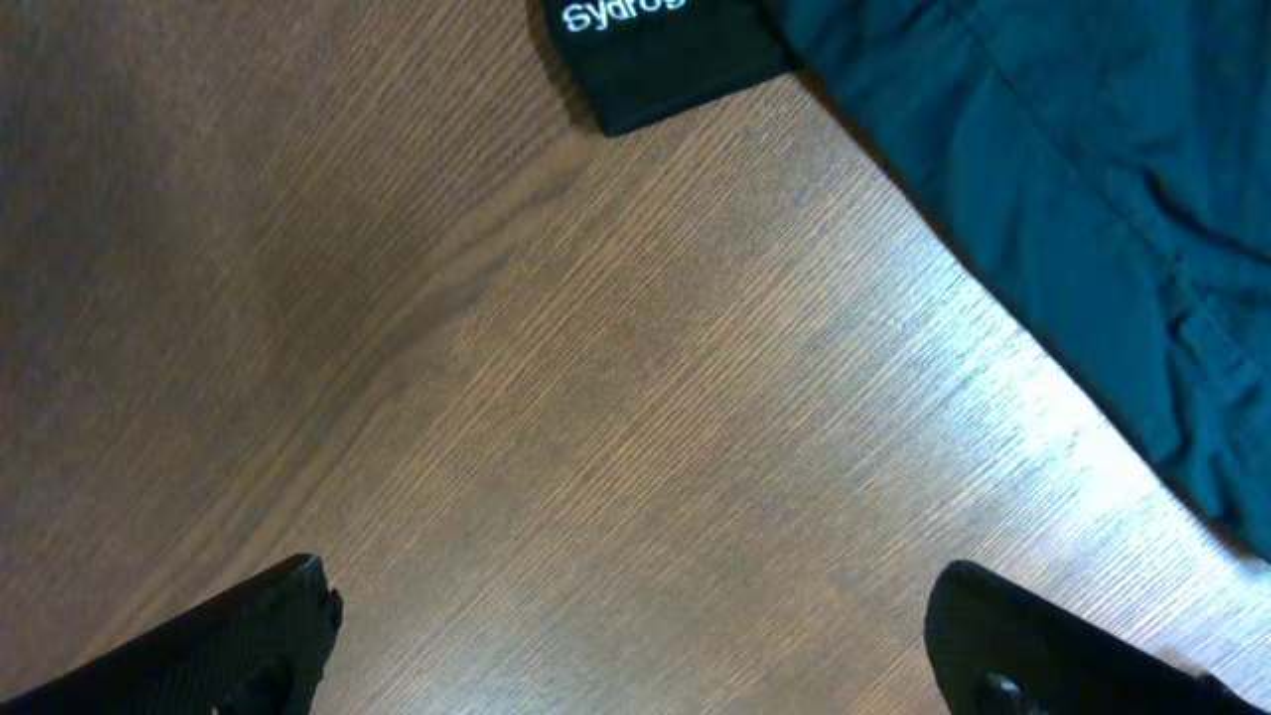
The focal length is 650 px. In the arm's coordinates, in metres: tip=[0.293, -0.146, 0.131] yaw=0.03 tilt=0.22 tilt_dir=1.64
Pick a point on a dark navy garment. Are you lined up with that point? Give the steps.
Dark navy garment: pixel (1065, 118)
Spot straight below the gripper: (635, 370)
Error right in the picture: about 0.143 m
Error up in the picture: about 0.087 m
Picture right, in the arm's axes = (cos(yaw), sin(yaw)) = (cos(0.03), sin(0.03)) = (1.000, 0.030)
Picture up, in the arm's axes = (-sin(yaw), cos(yaw)) = (-0.030, 1.000)
Move = error right * picture right + error up * picture up = 0.143 * (1.000, 0.030) + 0.087 * (-0.030, 1.000) = (0.140, 0.091) m
Goal = tip + move = (0.293, -0.146) + (0.140, 0.091) = (0.433, -0.055) m
Length of the move = sqrt(0.140^2 + 0.091^2) = 0.167 m
Lined up (within 0.02 m)? 0.167 >= 0.02, so no
